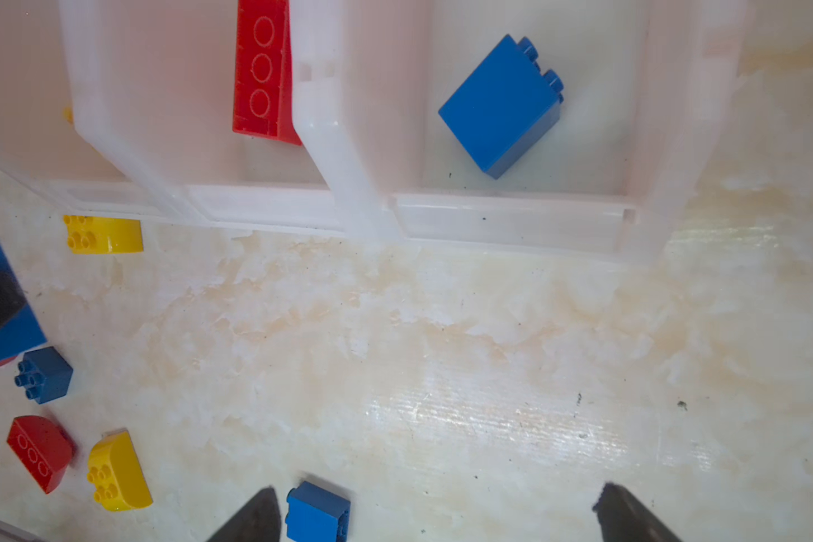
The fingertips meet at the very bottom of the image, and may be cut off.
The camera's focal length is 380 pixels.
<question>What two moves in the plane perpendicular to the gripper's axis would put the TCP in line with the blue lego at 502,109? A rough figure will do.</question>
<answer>Right 0.03 m, up 0.08 m.</answer>
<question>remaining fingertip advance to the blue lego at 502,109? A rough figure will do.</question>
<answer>Around 0.10 m.</answer>
